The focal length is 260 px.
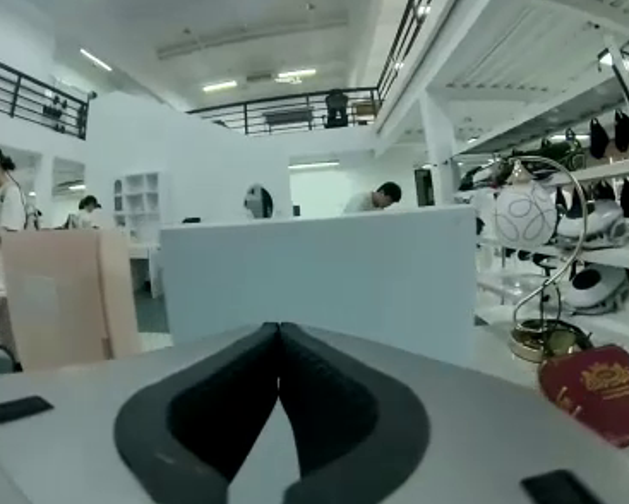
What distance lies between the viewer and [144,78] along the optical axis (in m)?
5.171

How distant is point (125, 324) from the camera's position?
302 millimetres

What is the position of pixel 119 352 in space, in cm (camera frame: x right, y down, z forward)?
(-24.9, 14.4, 28.4)

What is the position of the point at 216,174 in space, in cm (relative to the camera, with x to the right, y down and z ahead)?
(-145.2, -113.6, 353.4)

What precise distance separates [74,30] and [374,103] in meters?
7.135

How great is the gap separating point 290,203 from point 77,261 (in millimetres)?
3434

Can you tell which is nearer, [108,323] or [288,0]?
[108,323]

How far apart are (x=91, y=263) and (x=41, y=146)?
5.028m

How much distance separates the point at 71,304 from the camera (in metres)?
0.260

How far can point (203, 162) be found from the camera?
349.7 cm

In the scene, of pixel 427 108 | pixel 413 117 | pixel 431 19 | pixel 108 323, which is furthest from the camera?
pixel 413 117

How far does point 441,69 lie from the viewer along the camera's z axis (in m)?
2.006

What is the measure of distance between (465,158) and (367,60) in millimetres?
4893

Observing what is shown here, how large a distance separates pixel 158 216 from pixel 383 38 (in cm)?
602.5

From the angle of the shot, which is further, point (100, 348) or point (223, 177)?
point (223, 177)

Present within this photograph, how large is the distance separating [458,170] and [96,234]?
2.965m

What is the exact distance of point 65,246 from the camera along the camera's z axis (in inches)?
9.77

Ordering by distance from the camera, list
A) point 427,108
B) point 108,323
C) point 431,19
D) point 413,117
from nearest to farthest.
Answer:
point 108,323
point 431,19
point 427,108
point 413,117

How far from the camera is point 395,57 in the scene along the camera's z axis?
11.994 ft

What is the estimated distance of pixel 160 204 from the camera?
3419 millimetres

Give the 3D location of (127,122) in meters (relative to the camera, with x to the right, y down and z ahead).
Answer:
(-3.211, -2.128, 3.366)

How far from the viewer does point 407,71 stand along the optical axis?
253.3cm

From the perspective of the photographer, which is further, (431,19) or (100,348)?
(431,19)
